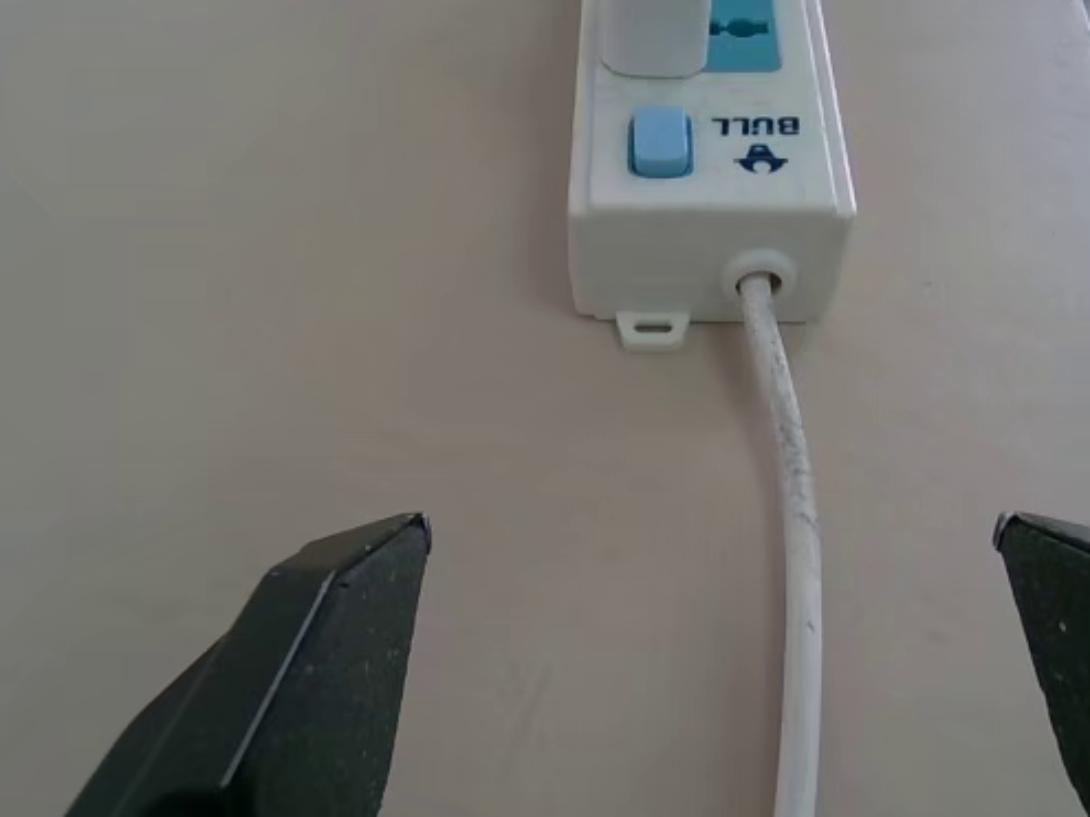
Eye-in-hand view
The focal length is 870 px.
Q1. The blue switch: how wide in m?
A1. 0.013 metres

